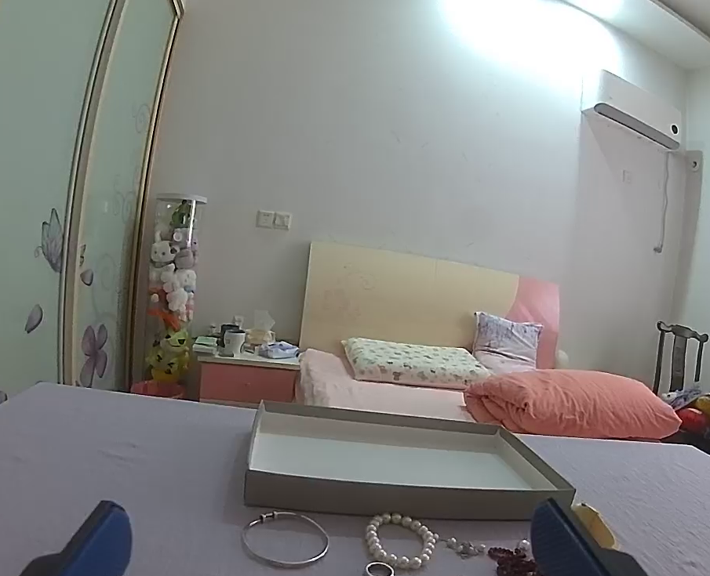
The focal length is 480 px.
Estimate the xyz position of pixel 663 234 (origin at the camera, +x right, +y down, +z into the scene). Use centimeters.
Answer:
(222.1, -48.1, 298.1)

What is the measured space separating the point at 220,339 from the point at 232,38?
1.67 meters

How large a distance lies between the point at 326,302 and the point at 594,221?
1815 mm

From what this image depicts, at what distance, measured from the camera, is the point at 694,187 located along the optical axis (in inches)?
114.71

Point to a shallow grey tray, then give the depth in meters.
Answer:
(398,488), 0.394 meters

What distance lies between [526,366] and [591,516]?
2.23m

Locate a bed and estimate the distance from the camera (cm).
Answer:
(415, 393), 198.5 cm

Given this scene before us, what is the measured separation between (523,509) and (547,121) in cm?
286.3

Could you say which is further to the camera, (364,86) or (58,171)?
(364,86)

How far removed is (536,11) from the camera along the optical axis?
2.70 metres

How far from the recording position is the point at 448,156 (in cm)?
264.3

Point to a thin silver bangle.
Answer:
[285, 541]

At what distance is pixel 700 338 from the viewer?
248.2cm

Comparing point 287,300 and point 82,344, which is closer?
point 82,344

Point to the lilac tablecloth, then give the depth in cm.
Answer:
(23,488), 32.3 cm

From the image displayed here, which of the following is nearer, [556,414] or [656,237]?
[556,414]

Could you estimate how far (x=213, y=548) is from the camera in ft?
1.01

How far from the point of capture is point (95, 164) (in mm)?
1587

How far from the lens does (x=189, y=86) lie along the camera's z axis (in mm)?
2353

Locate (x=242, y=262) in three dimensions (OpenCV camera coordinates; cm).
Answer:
(-57.7, -14.3, 246.4)

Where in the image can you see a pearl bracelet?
(399, 541)

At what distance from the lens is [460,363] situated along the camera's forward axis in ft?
7.41
